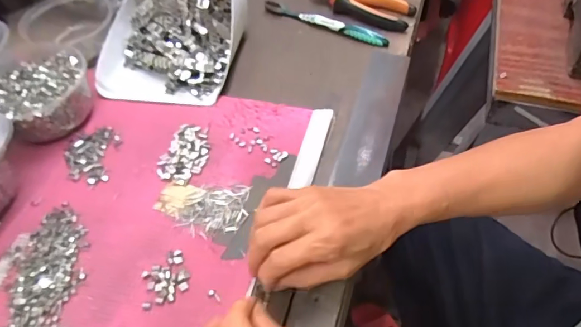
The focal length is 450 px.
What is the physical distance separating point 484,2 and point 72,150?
1153 millimetres

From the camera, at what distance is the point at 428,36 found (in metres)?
1.408

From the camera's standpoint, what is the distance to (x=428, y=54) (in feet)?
4.788

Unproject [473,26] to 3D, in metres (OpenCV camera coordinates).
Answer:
(0.546, -0.410, 1.276)

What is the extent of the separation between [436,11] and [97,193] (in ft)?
3.942

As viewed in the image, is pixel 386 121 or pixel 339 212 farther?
pixel 386 121

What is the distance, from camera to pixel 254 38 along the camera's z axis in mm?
616

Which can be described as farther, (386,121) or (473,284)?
(473,284)

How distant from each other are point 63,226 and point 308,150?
241 millimetres

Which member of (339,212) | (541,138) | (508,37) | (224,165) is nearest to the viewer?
(339,212)

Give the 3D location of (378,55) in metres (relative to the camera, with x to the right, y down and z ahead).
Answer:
(0.111, -0.136, 0.552)

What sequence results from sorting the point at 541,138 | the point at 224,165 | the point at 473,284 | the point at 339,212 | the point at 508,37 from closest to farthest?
the point at 339,212
the point at 541,138
the point at 224,165
the point at 473,284
the point at 508,37

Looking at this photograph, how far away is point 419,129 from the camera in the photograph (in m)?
1.085

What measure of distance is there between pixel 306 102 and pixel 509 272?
330 millimetres

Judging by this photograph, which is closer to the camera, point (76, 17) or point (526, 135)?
point (526, 135)

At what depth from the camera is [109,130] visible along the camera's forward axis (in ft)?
1.671

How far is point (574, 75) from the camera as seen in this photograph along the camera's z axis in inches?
21.60

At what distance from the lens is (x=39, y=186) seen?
476 mm

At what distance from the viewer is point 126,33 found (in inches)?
22.90

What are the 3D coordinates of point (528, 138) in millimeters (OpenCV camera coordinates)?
(220, -23, 393)

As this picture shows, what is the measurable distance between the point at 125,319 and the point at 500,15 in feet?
2.026

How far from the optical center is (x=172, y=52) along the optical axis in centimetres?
53.8

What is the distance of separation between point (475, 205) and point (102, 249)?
335mm
